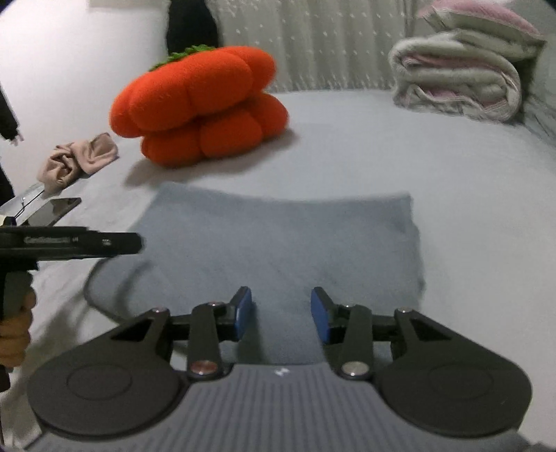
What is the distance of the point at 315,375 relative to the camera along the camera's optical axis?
54 millimetres

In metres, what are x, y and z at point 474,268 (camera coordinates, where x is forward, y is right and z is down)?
(0.183, 0.174, 0.035)

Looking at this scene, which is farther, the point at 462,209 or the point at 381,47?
the point at 381,47

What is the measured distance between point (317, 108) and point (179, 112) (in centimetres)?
58.0

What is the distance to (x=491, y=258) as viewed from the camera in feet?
0.61

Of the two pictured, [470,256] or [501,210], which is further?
[501,210]

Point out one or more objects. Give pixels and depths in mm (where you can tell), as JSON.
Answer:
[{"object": "beige crumpled cloth", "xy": [76, 160], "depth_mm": 615}, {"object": "phone", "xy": [52, 212]}, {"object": "rough rectangle", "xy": [278, 243]}, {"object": "garment", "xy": [255, 249]}]

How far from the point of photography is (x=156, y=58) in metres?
1.79

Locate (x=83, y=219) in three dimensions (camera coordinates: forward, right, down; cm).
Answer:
(40.9, -39.7, -2.2)

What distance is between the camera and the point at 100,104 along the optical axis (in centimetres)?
145.4

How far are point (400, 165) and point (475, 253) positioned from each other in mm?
210

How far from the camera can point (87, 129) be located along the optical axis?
1408mm

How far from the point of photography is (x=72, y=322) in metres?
0.20

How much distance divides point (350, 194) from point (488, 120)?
67.1 cm

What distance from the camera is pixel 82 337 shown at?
0.595 ft

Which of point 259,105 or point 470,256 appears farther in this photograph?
point 259,105

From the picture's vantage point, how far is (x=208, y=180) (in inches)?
16.86

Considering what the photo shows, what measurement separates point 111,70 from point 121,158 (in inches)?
57.11
